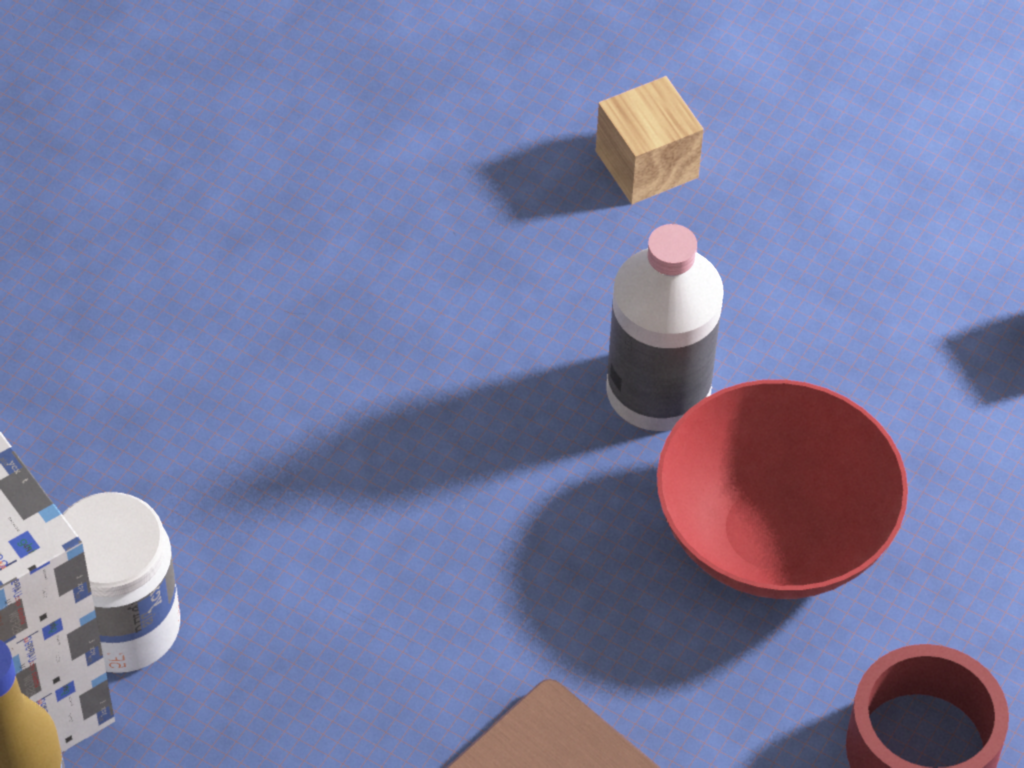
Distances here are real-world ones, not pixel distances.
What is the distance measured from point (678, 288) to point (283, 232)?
32.2 cm

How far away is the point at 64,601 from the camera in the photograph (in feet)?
5.827

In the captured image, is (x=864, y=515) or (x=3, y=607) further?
(x=864, y=515)

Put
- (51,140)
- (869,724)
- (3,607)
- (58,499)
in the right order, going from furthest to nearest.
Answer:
(51,140)
(58,499)
(869,724)
(3,607)

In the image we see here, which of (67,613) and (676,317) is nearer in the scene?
(67,613)

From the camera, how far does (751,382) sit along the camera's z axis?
6.545 feet

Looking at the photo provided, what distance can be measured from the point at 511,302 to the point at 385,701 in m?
0.314

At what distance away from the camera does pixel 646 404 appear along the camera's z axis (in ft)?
6.628

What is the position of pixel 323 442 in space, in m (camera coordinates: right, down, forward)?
(-0.122, 0.038, 2.033)

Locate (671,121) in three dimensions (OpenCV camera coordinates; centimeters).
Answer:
(10.8, -17.8, 212.3)

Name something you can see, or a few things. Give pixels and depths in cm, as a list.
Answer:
- bowl [781, 488]: 201.4 cm
- block [649, 140]: 211.3 cm

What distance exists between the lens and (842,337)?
2.088 meters

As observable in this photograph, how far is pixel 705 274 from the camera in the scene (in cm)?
195.7

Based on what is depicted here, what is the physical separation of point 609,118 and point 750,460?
0.268m

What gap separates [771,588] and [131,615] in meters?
0.388

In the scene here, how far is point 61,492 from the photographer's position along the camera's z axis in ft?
6.588

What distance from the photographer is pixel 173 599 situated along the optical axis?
1.912m

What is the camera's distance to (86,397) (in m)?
2.050
